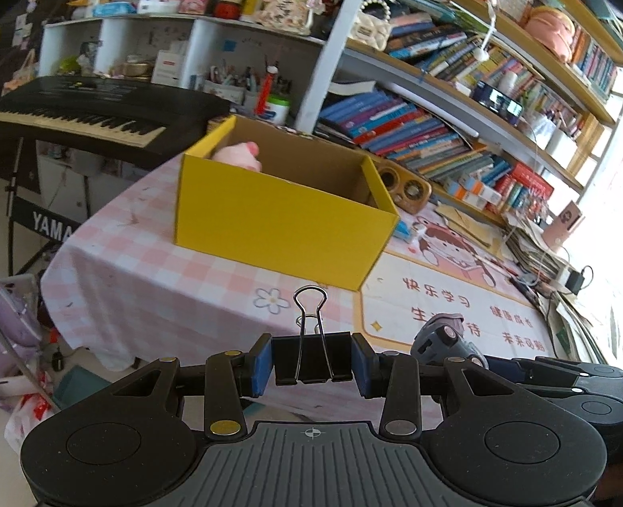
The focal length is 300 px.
Q: What depth does the camera see the surface at [560, 153] at in m? Round it. Just the number.
A: 0.65
Q: What depth does the camera see the surface at [397, 178] at in m? Round it. Just the number.
A: 0.65
Q: What depth does the camera see the surface at [90, 237] at in m? Round it. Just the number.
A: 0.29
